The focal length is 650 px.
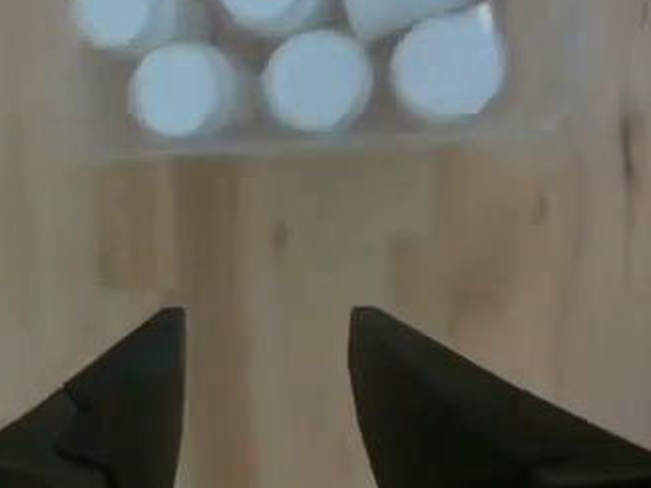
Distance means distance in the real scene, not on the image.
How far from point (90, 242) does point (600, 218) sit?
250mm

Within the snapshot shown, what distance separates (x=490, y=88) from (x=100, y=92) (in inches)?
7.85

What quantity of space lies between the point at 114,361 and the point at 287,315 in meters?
0.257

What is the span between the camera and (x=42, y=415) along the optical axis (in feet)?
0.210

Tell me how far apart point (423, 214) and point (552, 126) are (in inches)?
2.64

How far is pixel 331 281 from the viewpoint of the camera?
1.084 ft

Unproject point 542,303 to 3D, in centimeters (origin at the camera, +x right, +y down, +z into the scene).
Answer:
(9.7, 2.7, 32.1)

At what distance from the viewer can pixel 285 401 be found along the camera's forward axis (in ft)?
1.128

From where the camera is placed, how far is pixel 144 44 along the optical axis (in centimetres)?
25.3

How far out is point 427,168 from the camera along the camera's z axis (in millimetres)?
316

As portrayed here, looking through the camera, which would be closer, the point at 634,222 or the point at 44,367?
the point at 634,222

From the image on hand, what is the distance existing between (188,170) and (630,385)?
0.230 m

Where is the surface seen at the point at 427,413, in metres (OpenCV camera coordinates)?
(0.011, 0.020, 0.080)

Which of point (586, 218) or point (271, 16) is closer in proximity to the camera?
point (271, 16)

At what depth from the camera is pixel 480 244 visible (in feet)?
1.049

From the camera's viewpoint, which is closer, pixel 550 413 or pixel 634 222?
pixel 550 413

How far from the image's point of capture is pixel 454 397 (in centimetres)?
7.6

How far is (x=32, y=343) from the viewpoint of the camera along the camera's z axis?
14.04 inches

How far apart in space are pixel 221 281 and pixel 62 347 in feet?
0.346

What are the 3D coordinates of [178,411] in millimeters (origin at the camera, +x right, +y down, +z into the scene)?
(-21, 24, 92)

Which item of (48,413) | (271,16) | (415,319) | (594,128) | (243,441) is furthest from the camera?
(243,441)

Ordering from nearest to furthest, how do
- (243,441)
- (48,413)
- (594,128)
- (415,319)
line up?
(48,413) < (594,128) < (415,319) < (243,441)

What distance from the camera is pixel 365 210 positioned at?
0.322 m
